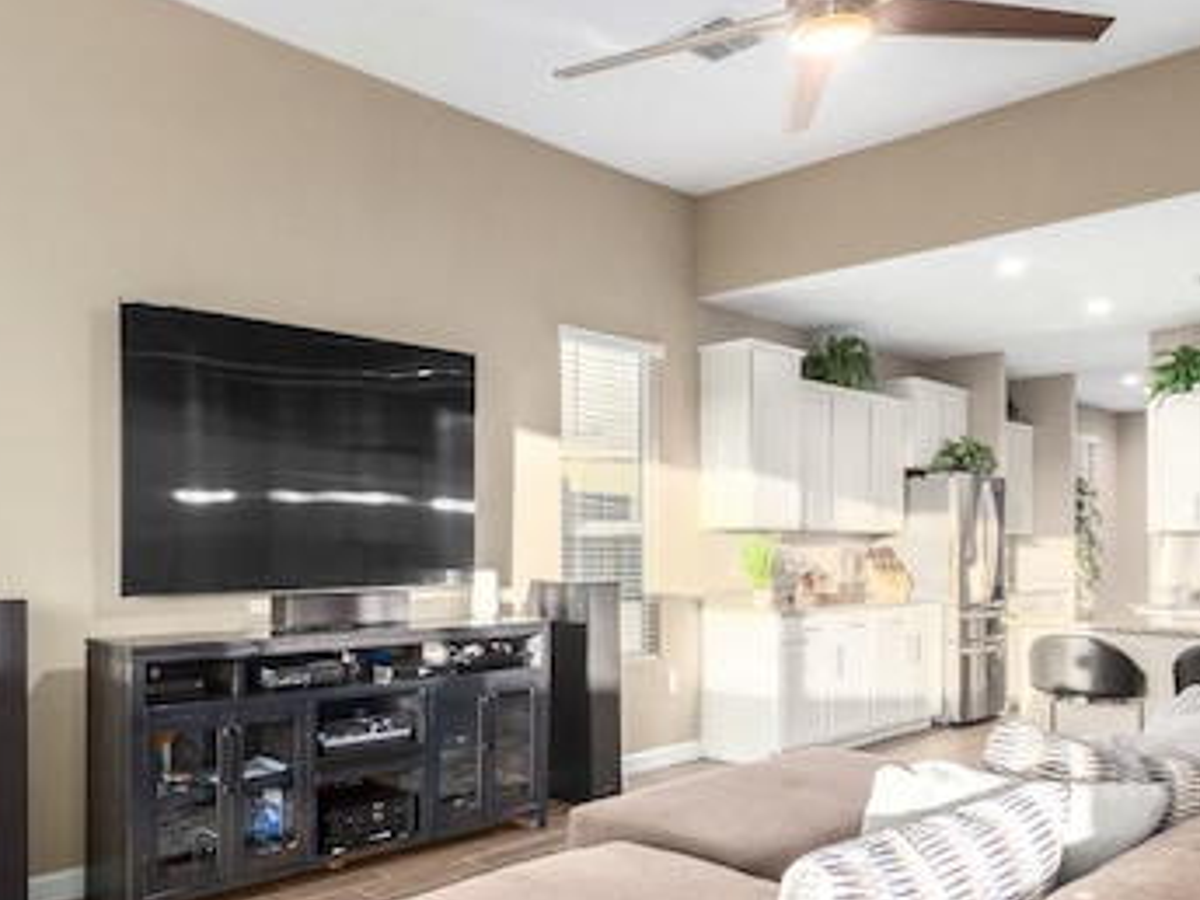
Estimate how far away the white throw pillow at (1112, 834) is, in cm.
154.3
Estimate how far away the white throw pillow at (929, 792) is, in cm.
186.6
